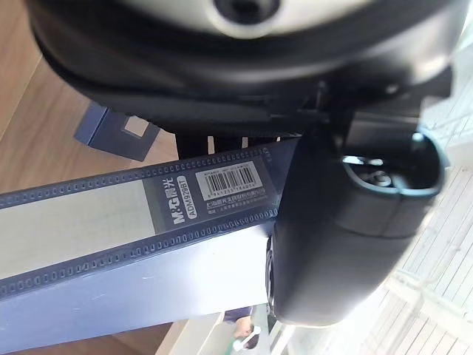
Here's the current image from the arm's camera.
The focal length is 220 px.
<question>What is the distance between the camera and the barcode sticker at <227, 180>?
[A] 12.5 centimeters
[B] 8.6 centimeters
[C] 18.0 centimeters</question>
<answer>[B] 8.6 centimeters</answer>
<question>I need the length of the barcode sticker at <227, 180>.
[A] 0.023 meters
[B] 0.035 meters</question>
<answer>[A] 0.023 meters</answer>
